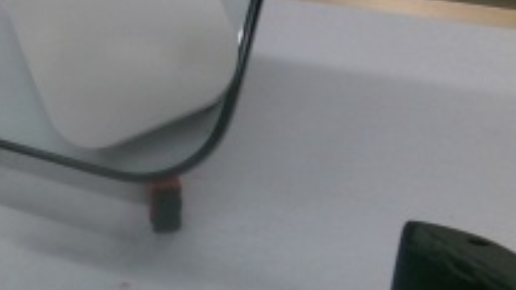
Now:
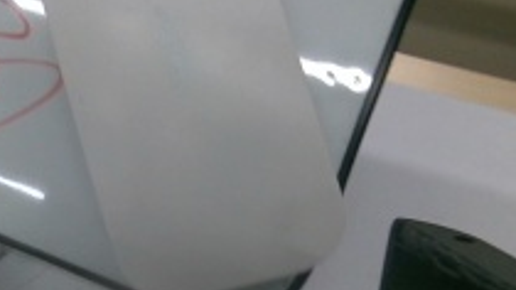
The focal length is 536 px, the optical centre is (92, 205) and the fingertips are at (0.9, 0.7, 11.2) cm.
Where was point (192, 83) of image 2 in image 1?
out of view
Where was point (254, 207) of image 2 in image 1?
[161, 50]
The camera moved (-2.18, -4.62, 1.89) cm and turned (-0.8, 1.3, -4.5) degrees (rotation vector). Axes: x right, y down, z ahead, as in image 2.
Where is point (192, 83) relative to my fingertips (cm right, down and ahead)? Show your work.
Match in image 1: out of view, so can't triangulate
Estimated depth ~ 14.5 cm
Right of the camera = (x - centre x) * depth / focal length = (192 - 92) * 14.5 / 536 = 2.7 cm
Down from the camera = (y - centre y) * depth / focal length = (83 - 205) * 14.5 / 536 = -3.3 cm
Offset = (right, down, depth) - fingertips = (2.7, -3.3, 14.5) - (0.9, 0.7, 11.2) = (1.8, -4.0, 3.3) cm
Is that point where the fingertips would close? no
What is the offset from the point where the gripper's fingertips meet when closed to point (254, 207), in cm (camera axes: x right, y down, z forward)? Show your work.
Match in image 1: (161, 50)
Lens distortion: small
Without the rotation = (161, 50) rotated by (0.8, -1.3, 4.5) degrees = (161, 48)
Shift in y = 48 - 207 = -159 px
Pixels from centre = 48 - 205 = -157 px
Depth = (focal length * move down - pixels from centre * move ahead) / shift = (536 * (-4.62) - (-157) * 1.89) / (-159) = (-2476.32 - (-296.73)) / (-159) = -2179.59 / (-159) = 13.7 cm
Right of the camera = (x - centre x) * depth / focal length = (254 - 92) * 13.7 / 536 = 4.1 cm
Down from the camera = (y - centre y) * depth / focal length = (207 - 205) * 13.7 / 536 = 0.1 cm
Offset = (right, down, depth) - fingertips = (4.1, 0.1, 13.7) - (0.9, 0.7, 11.2) = (3.2, -0.6, 2.5) cm
Is that point where the fingertips would close? no
